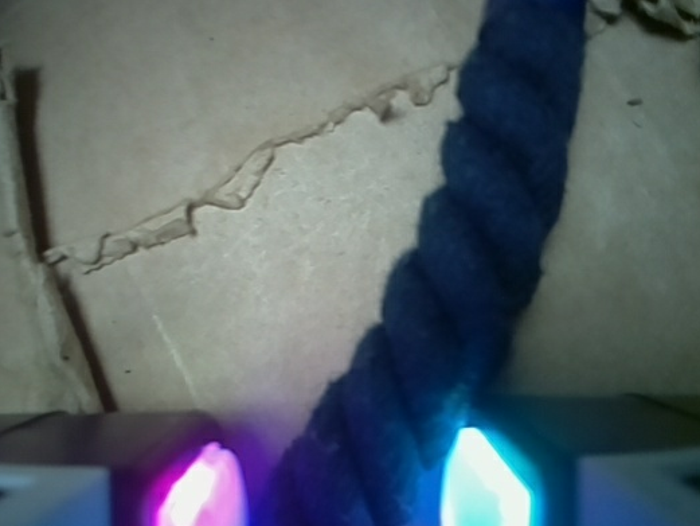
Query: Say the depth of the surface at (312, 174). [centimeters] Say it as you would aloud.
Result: Seven centimetres
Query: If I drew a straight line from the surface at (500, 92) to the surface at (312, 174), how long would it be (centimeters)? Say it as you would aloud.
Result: Three centimetres
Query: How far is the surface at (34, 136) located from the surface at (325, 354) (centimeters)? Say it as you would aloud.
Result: Seven centimetres
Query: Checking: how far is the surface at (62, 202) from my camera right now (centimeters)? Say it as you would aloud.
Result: Seven centimetres
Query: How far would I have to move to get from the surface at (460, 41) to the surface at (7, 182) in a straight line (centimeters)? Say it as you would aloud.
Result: Eight centimetres
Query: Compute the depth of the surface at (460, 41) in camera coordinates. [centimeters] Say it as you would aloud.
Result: Seven centimetres
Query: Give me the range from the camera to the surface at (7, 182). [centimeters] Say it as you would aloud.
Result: Seven centimetres
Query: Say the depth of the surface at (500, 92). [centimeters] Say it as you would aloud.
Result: Six centimetres
